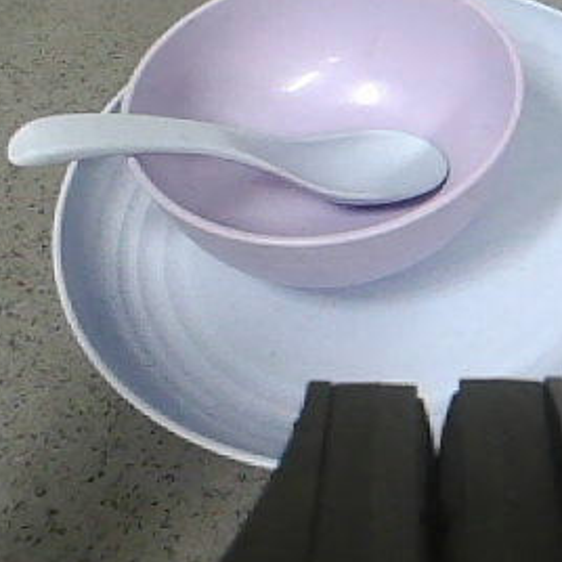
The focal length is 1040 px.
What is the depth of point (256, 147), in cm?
35.5
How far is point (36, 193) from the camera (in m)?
0.402
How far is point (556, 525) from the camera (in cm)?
9.3
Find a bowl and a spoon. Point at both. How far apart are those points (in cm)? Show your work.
Bowl: pixel (340, 47), depth ~ 40.1 cm
Spoon: pixel (363, 166), depth ~ 38.4 cm
Offset across the image ~ 4.7 cm
Depth offset = 40.1 - 38.4 = 1.7 cm
Straight-line distance = sqrt(offset across the image**2 + depth offset**2) = sqrt(4.7**2 + 1.7**2) = 5.0 cm
